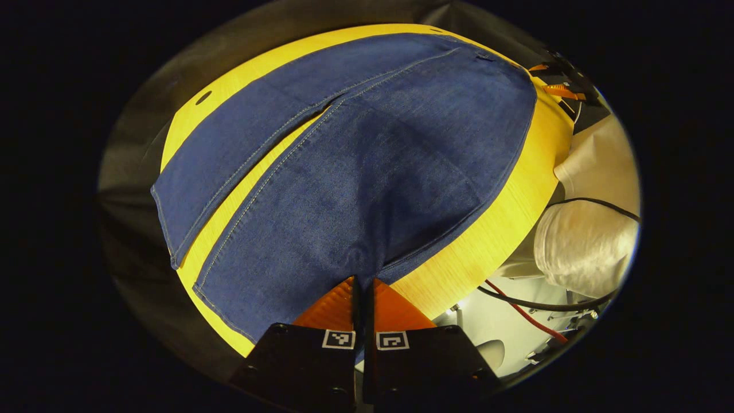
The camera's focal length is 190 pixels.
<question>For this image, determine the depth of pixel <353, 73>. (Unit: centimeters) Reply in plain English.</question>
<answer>I'd say 17.5 centimetres.</answer>
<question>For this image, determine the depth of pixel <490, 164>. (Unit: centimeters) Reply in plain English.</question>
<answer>I'd say 13.5 centimetres.</answer>
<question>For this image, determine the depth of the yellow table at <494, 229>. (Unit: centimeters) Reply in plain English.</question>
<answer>I'd say 12.9 centimetres.</answer>
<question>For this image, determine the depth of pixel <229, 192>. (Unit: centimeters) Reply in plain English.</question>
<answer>I'd say 16.2 centimetres.</answer>
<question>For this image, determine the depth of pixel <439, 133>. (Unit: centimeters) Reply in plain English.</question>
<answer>I'd say 14.4 centimetres.</answer>
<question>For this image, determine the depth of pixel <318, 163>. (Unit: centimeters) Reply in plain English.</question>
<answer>I'd say 14.8 centimetres.</answer>
